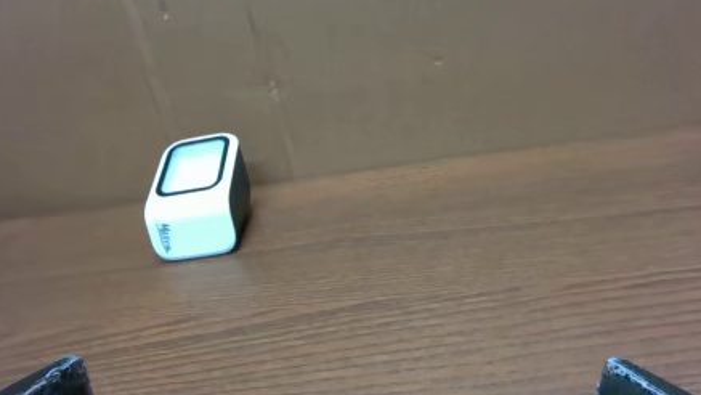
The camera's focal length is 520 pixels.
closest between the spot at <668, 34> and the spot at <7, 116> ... spot at <668, 34>
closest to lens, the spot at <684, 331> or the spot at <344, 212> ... spot at <684, 331>
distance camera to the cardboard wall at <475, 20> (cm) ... 56.1
